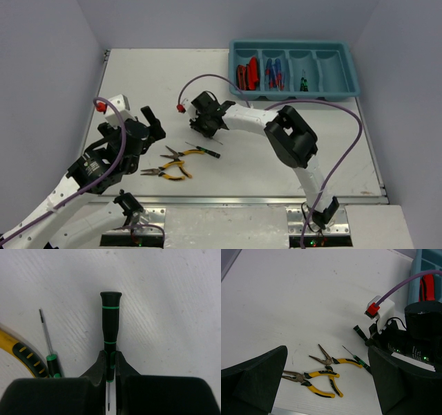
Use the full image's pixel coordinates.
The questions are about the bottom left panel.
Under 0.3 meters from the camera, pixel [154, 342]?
Yes
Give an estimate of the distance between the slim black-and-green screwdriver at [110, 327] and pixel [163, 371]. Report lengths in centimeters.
About 9.2 centimeters
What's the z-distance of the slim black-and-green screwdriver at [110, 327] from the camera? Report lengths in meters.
About 0.121 meters
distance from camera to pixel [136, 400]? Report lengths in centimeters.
About 3.2 centimeters
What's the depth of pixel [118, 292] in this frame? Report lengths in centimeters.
About 12.0 centimeters
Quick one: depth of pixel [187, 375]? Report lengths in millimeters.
About 167 millimeters
